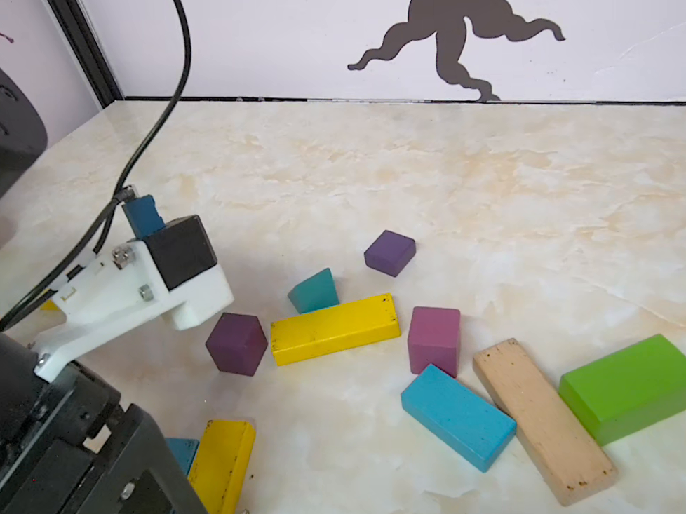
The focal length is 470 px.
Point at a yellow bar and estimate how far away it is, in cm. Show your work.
Location: (351, 325)
Opposite edges: (270, 345), (396, 314)
Span in the image = √((396 − 270)² + (345 − 314)²) = 130 px
True span ≈ 9.0 cm
Distance = focal length × true span ÷ span in the image = 470 × 9.0 ÷ 130 = 32.5 cm
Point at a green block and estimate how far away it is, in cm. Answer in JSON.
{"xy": [636, 386], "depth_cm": 24.4}
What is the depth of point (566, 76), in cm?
52.4
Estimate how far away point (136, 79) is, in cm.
77.9
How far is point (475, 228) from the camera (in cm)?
39.6
